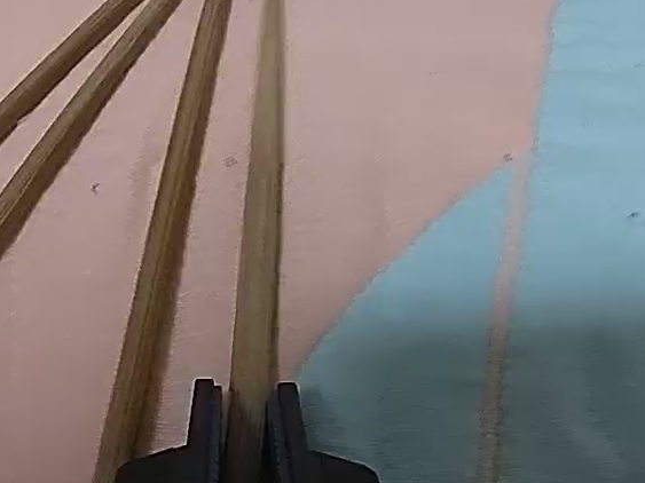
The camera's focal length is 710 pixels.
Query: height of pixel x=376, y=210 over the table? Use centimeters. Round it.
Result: 0 cm
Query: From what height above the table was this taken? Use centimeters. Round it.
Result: 12 cm
